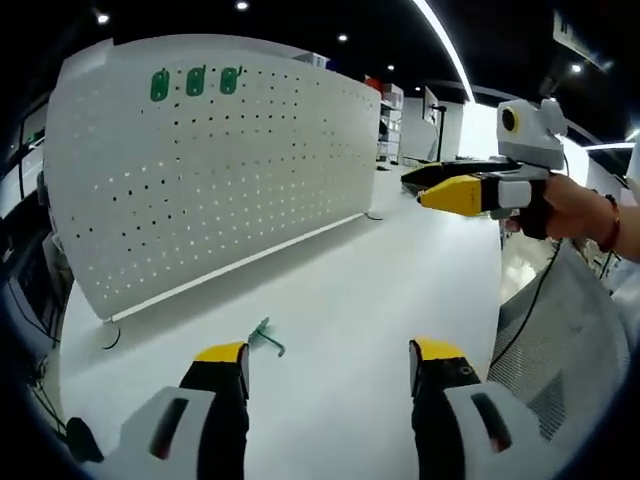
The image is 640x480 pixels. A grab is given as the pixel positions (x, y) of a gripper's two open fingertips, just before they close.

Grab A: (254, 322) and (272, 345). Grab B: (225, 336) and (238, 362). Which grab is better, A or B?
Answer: A

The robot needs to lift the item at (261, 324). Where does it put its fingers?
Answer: [[251, 319], [272, 350]]

